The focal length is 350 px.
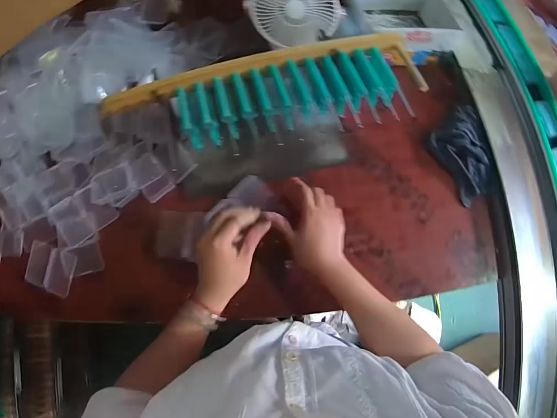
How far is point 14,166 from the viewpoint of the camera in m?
0.51

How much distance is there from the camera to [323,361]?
31.1 cm

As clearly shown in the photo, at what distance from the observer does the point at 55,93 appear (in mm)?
456

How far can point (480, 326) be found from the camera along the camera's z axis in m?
1.41

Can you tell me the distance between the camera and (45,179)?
1.763 feet

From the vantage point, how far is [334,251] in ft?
1.58

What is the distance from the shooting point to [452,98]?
0.63 meters

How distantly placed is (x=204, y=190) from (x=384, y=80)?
13.40 inches

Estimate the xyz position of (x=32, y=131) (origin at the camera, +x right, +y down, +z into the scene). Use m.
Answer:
(-0.417, -0.136, 0.473)

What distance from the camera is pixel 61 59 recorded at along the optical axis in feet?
1.45

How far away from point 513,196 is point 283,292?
48.3 centimetres

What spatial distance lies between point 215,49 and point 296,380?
0.62m

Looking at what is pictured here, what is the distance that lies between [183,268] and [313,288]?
0.725 feet

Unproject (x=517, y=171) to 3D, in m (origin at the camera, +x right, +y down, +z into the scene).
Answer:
(0.493, -0.069, 0.570)

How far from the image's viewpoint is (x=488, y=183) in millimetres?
573

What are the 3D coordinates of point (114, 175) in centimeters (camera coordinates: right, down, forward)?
(-28.6, -5.9, 55.6)

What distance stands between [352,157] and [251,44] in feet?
1.09
